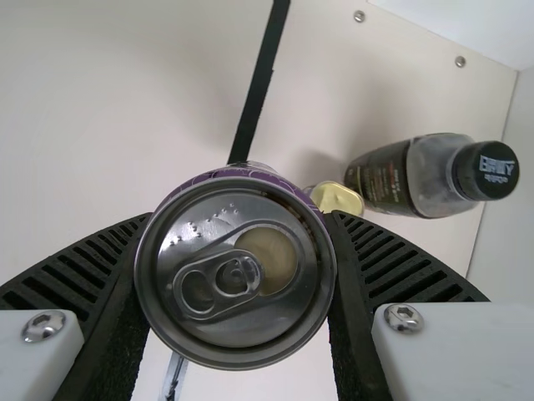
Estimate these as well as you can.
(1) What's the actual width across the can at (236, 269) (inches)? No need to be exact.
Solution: about 2 inches
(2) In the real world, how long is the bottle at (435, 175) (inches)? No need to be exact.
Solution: about 5 inches
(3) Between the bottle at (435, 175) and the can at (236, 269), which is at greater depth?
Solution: the bottle
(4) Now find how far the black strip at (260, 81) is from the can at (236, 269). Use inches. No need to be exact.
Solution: about 12 inches
